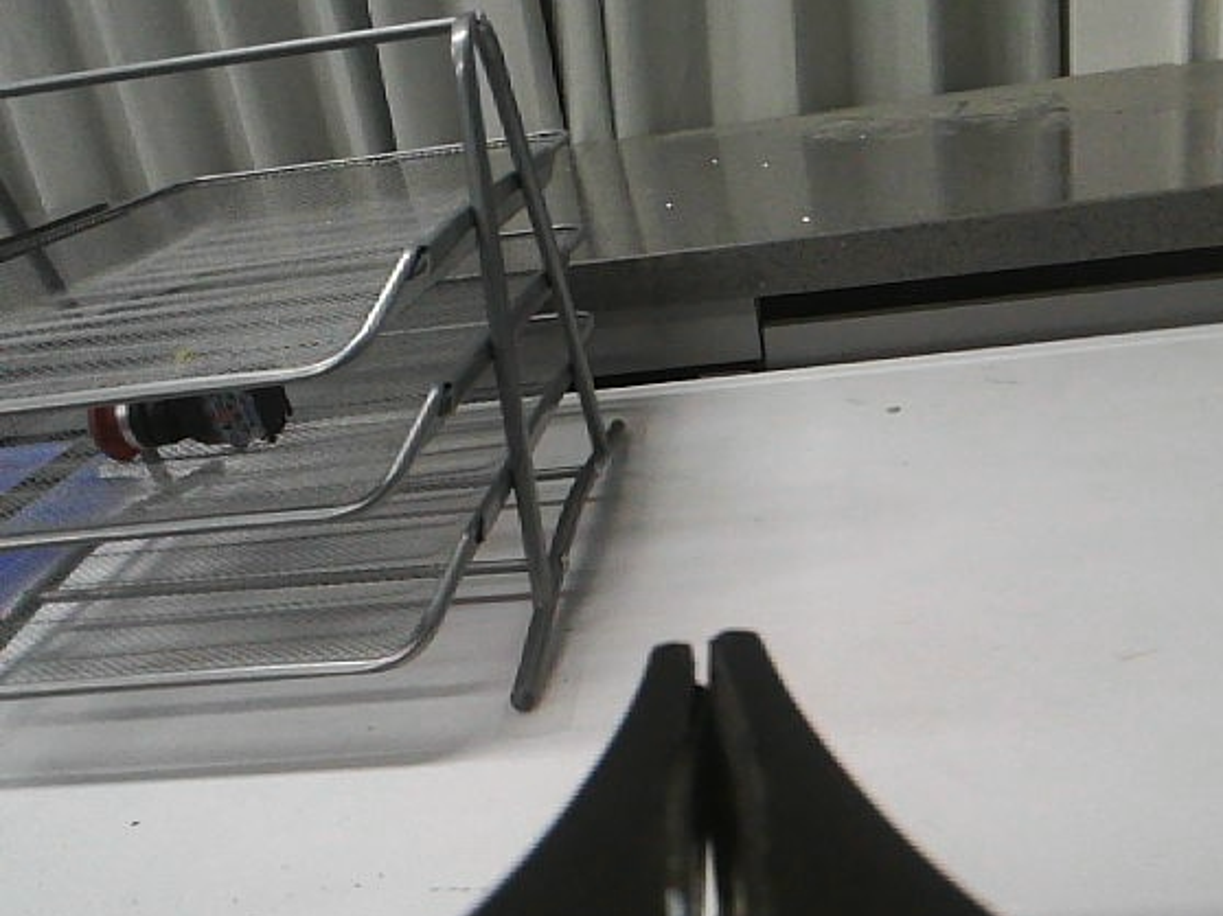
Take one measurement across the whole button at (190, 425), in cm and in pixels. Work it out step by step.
Real span ≈ 8.6 cm
Edges: (93, 437), (291, 414)
Apparent span = √((291 − 93)² + (437 − 414)²) = 199 px
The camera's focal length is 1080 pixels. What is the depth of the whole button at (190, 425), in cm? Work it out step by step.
Depth = focal length × real span / apparent span = 1080 × 8.6 / 199 = 46.7 cm
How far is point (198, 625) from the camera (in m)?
0.538
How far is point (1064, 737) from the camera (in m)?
0.393
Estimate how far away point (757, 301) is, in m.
0.746
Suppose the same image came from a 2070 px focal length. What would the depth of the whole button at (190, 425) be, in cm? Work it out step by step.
Depth = focal length × real span / apparent span = 2070 × 8.6 / 199 = 89.5 cm
